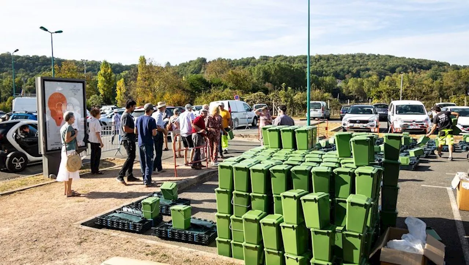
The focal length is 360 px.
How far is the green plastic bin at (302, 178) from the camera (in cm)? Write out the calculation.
Endpoints: (301, 165), (301, 189)
Physical span ≈ 33.3 cm
Apparent span = 189 - 165 = 24 px
Depth = focal length · physical span / apparent span = 360 · 33.3 / 24 = 499.5 cm
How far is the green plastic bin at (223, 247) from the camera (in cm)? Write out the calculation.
Endpoints: (223, 238), (223, 256)
Physical span ≈ 25.0 cm
Apparent span = 256 - 238 = 18 px
Depth = focal length · physical span / apparent span = 360 · 25.0 / 18 = 500.0 cm
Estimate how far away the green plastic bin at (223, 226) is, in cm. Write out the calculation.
Endpoints: (222, 213), (223, 238)
Physical span ≈ 36.3 cm
Apparent span = √((223 - 222)² + (238 - 213)²) = 25 px
Depth = focal length · physical span / apparent span = 360 · 36.3 / 25 = 522.7 cm
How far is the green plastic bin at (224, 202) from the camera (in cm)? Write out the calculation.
Endpoints: (223, 188), (223, 213)
Physical span ≈ 36.1 cm
Apparent span = 213 - 188 = 25 px
Depth = focal length · physical span / apparent span = 360 · 36.1 / 25 = 519.8 cm
